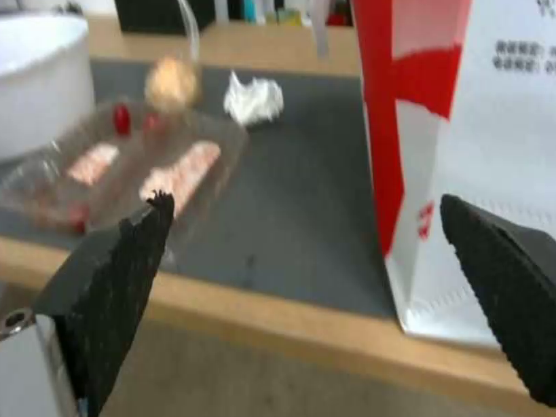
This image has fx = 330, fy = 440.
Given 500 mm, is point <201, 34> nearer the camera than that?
no

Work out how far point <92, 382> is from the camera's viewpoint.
Along the camera's viewing axis, point <92, 382> is 76 mm out.

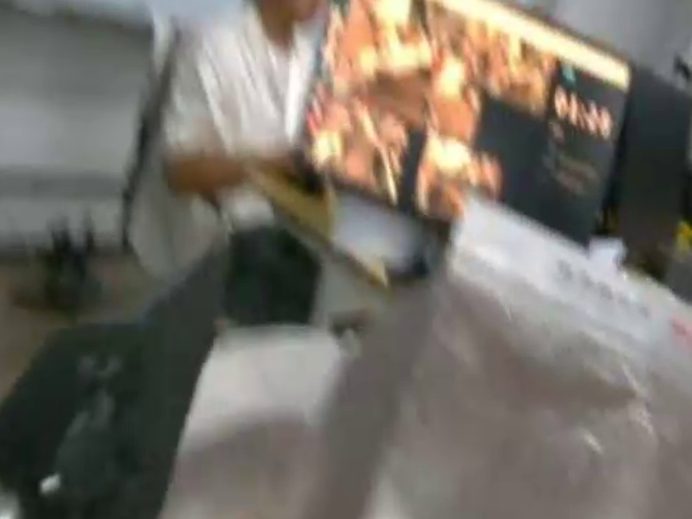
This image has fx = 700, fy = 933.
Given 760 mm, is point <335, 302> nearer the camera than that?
no

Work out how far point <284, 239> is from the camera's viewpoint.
Along the camera's viewing axis, point <284, 239> is 1755 mm out.

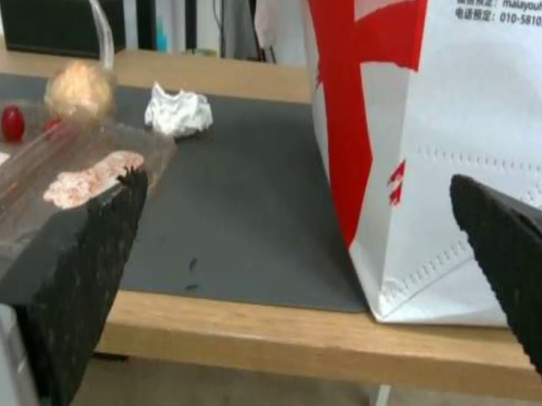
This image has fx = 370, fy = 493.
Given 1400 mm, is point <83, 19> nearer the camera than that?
yes

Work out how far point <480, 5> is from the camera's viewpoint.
Along the camera's viewing axis, point <480, 5> is 197 mm out.

